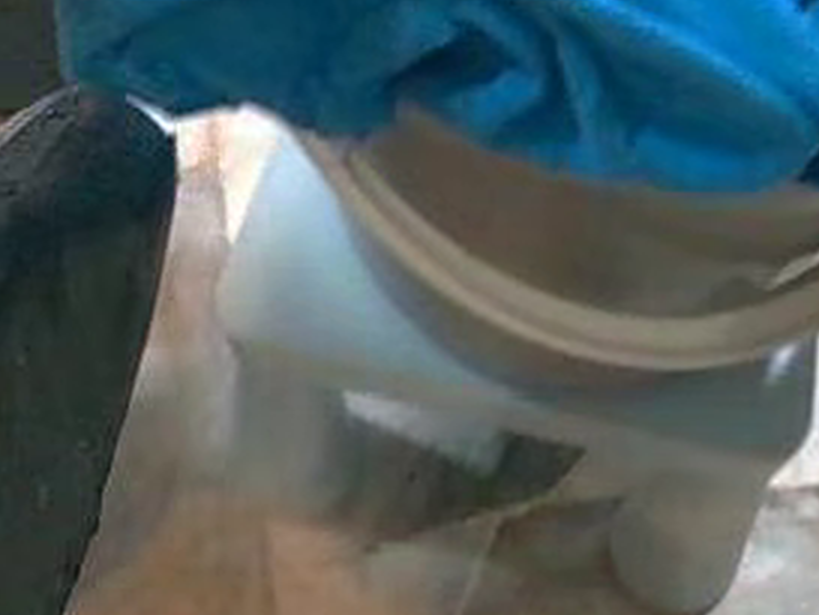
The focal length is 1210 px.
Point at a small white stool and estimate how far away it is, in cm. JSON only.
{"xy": [313, 322], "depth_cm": 59.6}
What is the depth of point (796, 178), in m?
0.279
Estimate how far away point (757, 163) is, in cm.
26.4
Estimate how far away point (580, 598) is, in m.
0.801
